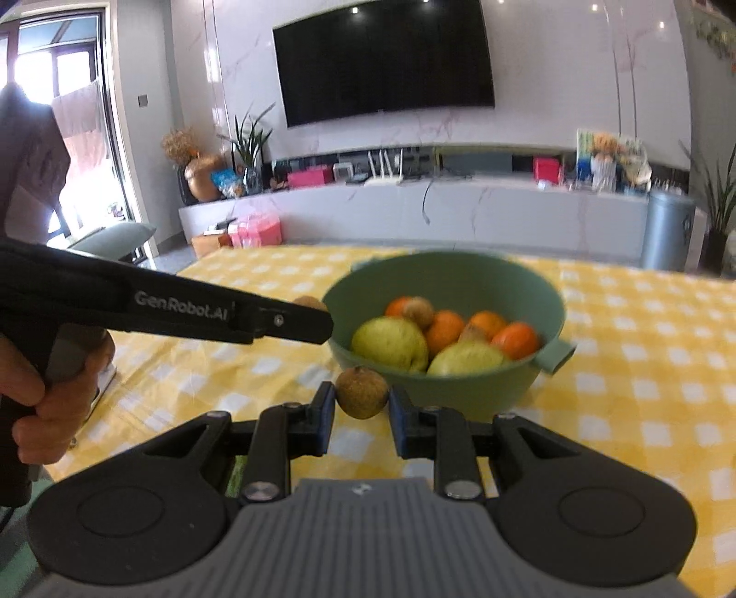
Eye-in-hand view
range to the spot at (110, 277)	3.1 inches
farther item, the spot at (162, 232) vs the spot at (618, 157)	the spot at (162, 232)
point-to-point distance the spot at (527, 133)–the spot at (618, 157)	19.9 inches
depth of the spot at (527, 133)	57.7 inches
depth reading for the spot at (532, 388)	10.5 inches
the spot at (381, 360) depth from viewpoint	10.2 inches
